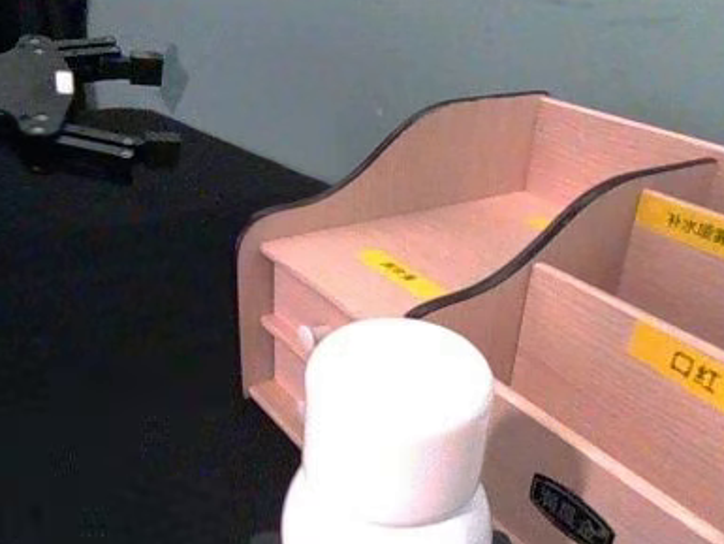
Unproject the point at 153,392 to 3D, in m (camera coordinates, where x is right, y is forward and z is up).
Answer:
(-0.107, 0.373, -0.062)

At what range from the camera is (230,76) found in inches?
30.24

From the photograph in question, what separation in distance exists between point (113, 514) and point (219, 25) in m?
0.583

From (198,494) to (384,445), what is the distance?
0.217m

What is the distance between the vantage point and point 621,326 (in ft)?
0.837

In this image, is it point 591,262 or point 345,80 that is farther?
point 345,80

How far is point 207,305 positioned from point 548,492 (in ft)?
0.959

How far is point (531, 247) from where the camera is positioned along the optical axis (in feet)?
0.935

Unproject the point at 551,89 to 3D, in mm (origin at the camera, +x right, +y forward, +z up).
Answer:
(124, 495, 118)

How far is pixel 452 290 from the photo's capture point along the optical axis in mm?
308

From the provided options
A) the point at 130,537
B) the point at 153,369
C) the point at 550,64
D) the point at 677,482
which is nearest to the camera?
the point at 677,482

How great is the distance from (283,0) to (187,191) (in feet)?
0.626

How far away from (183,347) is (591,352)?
236 millimetres

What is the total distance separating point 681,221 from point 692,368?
8.3 centimetres

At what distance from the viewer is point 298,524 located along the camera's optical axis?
130 millimetres

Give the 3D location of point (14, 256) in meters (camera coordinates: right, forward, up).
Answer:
(-0.241, 0.507, 0.010)

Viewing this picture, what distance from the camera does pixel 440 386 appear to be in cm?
12.0

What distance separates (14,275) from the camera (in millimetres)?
483

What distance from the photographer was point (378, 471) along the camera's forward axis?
0.116 meters

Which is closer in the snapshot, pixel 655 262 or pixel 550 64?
pixel 655 262

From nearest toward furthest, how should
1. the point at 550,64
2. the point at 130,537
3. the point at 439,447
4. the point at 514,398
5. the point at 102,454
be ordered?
the point at 439,447 → the point at 514,398 → the point at 130,537 → the point at 102,454 → the point at 550,64

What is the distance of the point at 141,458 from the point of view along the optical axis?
326mm

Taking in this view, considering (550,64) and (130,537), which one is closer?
(130,537)
